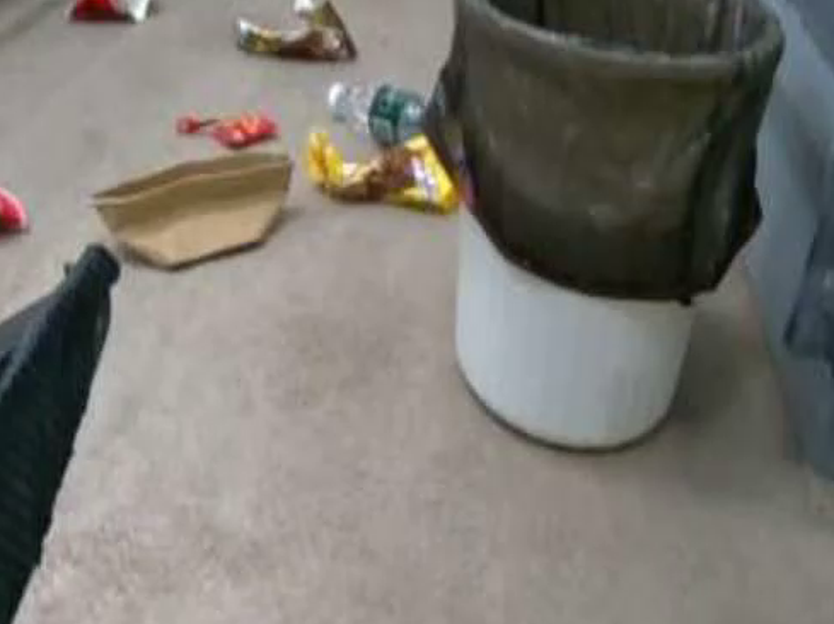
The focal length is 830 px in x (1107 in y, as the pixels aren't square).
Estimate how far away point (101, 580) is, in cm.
54.2
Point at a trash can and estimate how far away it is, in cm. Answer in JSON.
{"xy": [606, 77], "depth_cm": 53.8}
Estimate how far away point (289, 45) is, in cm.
126.0
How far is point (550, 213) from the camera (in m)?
0.596
